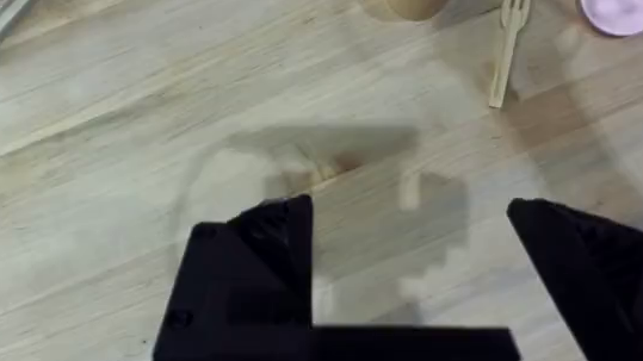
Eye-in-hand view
For this image, is the surface at (x=112, y=285) less than 11 inches away from the camera?
[A] No
[B] Yes
A
Range to the surface at (x=482, y=41)?
[A] 8 inches
[B] 16 inches
[C] 23 inches
[D] 11 inches
B
Estimate how far the surface at (x=149, y=8) lies from the surface at (x=154, y=280) in the physical scene.
[A] 5 inches
[B] 10 inches
[C] 19 inches
B
Say the depth of the surface at (x=138, y=48).
[A] 16 inches
[B] 11 inches
A
How far from the camera would you say the surface at (x=154, y=280) is?
[A] 23 inches
[B] 11 inches
[C] 16 inches
C
